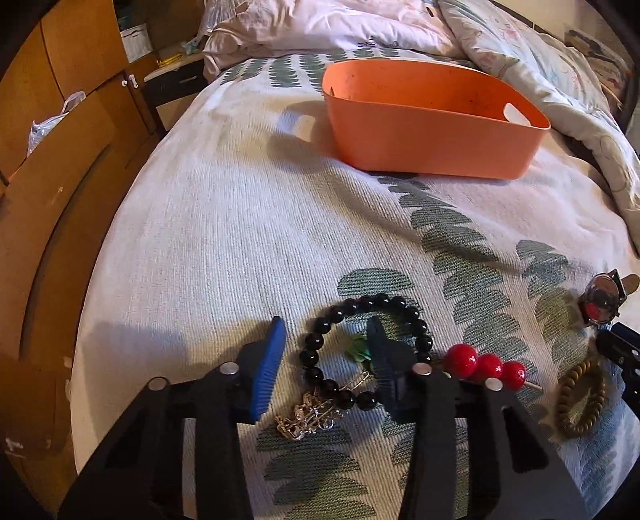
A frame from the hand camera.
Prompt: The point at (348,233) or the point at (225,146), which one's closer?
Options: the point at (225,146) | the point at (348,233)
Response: the point at (348,233)

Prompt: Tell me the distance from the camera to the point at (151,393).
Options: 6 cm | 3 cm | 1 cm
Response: 6 cm

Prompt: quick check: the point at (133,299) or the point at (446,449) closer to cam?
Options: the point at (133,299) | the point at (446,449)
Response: the point at (446,449)

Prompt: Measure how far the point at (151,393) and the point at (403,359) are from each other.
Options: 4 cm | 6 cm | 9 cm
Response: 9 cm

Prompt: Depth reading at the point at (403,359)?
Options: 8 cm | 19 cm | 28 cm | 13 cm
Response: 8 cm

